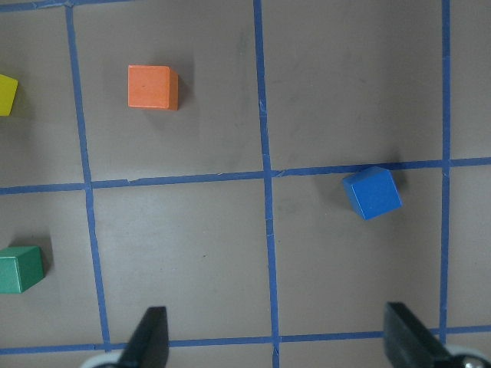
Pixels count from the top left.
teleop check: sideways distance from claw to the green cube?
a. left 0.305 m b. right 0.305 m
a
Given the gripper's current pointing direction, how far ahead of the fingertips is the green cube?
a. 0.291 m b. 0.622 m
a
